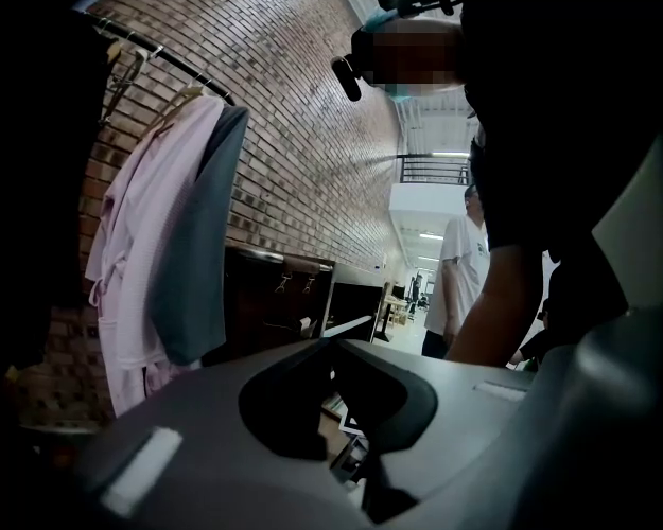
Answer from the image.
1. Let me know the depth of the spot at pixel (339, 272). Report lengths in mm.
613 millimetres, roughly.
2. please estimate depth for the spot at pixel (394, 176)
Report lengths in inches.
About 117.5 inches.
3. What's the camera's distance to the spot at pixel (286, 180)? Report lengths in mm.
Roughly 869 millimetres from the viewpoint.
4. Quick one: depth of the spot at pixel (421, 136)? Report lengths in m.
The camera is 3.315 metres from the spot at pixel (421, 136).
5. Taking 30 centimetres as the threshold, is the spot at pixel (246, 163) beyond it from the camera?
yes
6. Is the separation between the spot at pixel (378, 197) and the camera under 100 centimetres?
no
